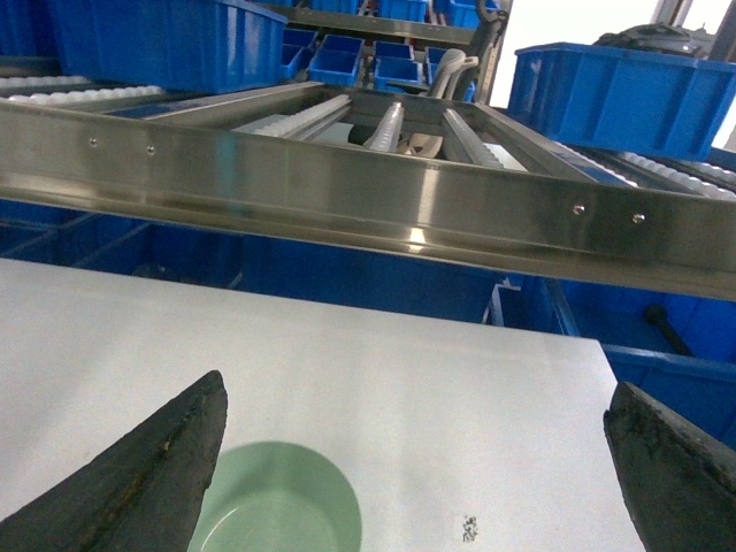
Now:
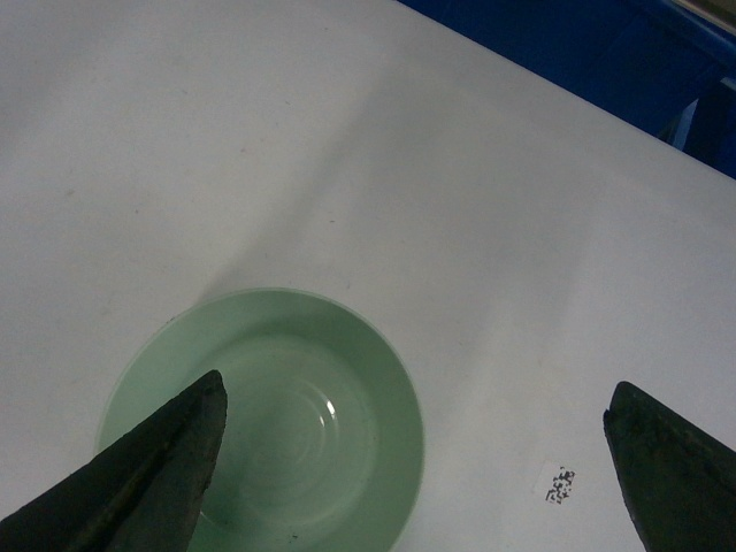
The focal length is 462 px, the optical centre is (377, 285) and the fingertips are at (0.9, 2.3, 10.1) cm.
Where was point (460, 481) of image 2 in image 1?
[402, 549]
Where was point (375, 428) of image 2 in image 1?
[333, 530]
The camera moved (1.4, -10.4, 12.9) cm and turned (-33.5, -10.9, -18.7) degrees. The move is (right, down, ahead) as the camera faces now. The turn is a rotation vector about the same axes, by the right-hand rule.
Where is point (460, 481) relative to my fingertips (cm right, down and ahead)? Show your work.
Match in image 1: (402, 549)
Lens distortion: small
Without the rotation = (402, 549) rotated by (33.5, 10.9, 18.7) degrees = (448, 268)
Parallax in y = 268 - 481 = -213 px
Pixels from centre = 268 - 285 = -17 px
Depth = (focal length × move down - pixels from centre × move ahead) / parallax = (462 × (-10.4) - (-17) × 12.9) / (-213) = (-4804.8 - (-219.3)) / (-213) = -4585.5 / (-213) = 21.5 cm
Right of the camera = (x - centre x) × depth / focal length = (460 - 377) × 21.5 / 462 = 3.9 cm
Down from the camera = (y - centre y) × depth / focal length = (481 - 285) × 21.5 / 462 = 9.1 cm
Offset = (right, down, depth) - fingertips = (3.9, 9.1, 21.5) - (0.9, 2.3, 10.1) = (3.0, 6.8, 11.4) cm
Would closing now pinch that exact spot? no
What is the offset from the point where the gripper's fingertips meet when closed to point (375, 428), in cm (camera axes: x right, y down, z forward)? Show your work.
Match in image 1: (333, 530)
Lens distortion: small
Without the rotation = (333, 530) rotated by (33.5, 10.9, 18.7) degrees = (396, 233)
Parallax in y = 233 - 428 = -195 px
Pixels from centre = 233 - 285 = -52 px
Depth = (focal length × move down - pixels from centre × move ahead) / parallax = (462 × (-10.4) - (-52) × 12.9) / (-195) = (-4804.8 - (-670.8)) / (-195) = -4134 / (-195) = 21.2 cm
Right of the camera = (x - centre x) × depth / focal length = (375 - 377) × 21.2 / 462 = -0.1 cm
Down from the camera = (y - centre y) × depth / focal length = (428 - 285) × 21.2 / 462 = 6.6 cm
Offset = (right, down, depth) - fingertips = (-0.1, 6.6, 21.2) - (0.9, 2.3, 10.1) = (-1.0, 4.3, 11.1) cm
Would closing now pinch that exact spot? no
